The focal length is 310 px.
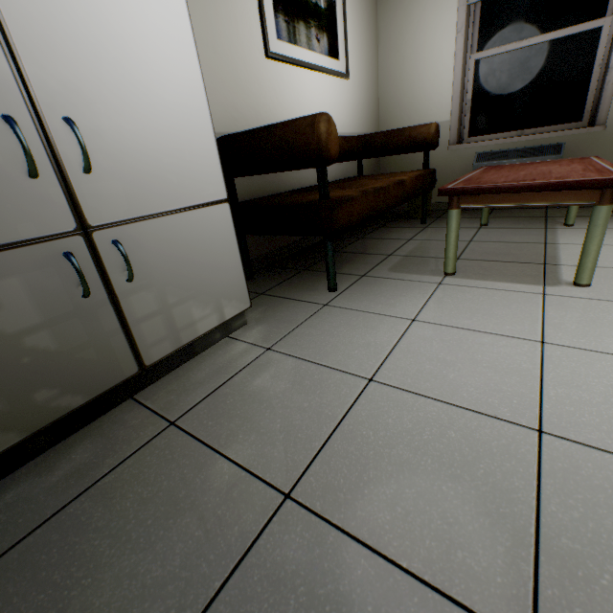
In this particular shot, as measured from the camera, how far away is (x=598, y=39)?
9.09 ft

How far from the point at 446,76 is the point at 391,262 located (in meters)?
2.63

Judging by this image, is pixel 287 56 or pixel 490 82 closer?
pixel 287 56

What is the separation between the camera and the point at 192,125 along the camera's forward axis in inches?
46.8

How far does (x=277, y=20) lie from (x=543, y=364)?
9.37 ft

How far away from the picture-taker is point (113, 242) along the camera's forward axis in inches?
39.9

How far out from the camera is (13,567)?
690 mm

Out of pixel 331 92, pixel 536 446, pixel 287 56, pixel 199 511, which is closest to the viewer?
pixel 199 511

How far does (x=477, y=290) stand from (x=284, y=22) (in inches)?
97.5

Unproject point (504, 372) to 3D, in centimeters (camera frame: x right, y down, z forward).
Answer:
(69, 23, 108)

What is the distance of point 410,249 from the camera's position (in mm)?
2553

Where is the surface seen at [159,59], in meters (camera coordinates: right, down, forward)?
(-0.51, -0.85, 1.05)

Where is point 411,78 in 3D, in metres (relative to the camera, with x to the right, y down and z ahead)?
(1.22, -2.66, 3.57)

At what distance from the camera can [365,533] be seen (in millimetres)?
668

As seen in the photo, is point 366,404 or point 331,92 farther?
point 331,92

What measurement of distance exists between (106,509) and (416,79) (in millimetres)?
4551

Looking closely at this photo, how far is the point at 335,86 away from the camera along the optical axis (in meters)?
3.06

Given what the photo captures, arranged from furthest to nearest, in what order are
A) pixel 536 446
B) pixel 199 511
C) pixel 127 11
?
pixel 127 11 > pixel 536 446 > pixel 199 511

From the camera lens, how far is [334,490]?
762 mm

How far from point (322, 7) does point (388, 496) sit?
3.66 metres

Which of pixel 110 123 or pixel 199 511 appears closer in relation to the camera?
pixel 199 511

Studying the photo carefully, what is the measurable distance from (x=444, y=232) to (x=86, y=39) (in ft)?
9.29

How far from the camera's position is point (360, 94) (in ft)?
11.4
